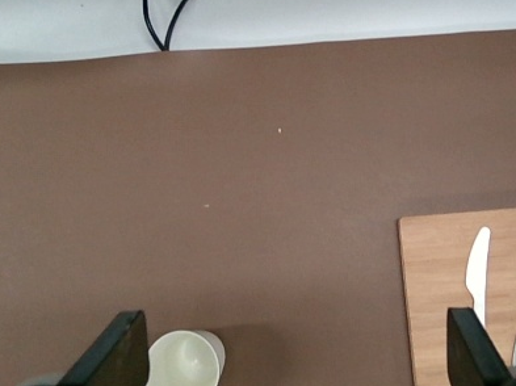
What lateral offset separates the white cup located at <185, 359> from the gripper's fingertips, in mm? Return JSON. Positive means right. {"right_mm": -141}
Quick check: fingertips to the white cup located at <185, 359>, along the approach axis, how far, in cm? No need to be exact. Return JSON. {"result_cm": 36}
